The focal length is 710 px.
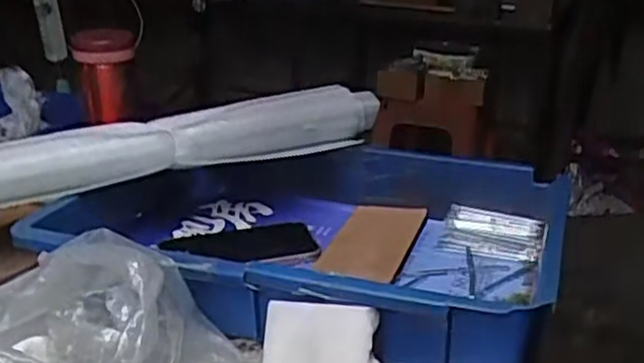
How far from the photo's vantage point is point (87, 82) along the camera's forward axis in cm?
74.9

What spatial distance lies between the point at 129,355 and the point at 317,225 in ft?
1.032

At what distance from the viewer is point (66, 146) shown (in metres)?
0.621

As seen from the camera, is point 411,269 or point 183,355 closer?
point 183,355

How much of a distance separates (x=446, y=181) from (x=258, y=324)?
26.8 cm

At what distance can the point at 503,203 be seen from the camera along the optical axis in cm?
70.7

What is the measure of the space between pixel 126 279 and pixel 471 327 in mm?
233

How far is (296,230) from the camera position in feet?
2.330

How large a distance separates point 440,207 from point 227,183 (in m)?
0.229

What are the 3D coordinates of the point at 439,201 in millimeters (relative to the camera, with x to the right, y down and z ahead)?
(121, 20, 722)

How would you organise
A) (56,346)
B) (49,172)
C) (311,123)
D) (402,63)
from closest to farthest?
(56,346) → (49,172) → (311,123) → (402,63)

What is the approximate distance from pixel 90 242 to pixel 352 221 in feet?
0.993

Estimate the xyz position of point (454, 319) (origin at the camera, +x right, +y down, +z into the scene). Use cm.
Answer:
(9.0, 9.4, 47.5)

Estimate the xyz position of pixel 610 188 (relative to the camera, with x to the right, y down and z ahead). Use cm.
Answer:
(84.6, 2.1, 201.4)

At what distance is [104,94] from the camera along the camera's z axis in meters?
0.747

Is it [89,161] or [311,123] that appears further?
[311,123]

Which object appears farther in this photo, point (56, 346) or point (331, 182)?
point (331, 182)

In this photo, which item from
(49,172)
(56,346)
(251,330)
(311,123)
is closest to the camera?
(56,346)

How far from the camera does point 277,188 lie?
2.486ft

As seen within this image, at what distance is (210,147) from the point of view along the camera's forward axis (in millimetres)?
675

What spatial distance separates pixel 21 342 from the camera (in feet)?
1.650

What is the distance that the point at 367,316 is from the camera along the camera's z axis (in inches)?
19.21

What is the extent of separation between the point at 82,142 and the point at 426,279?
1.060 feet
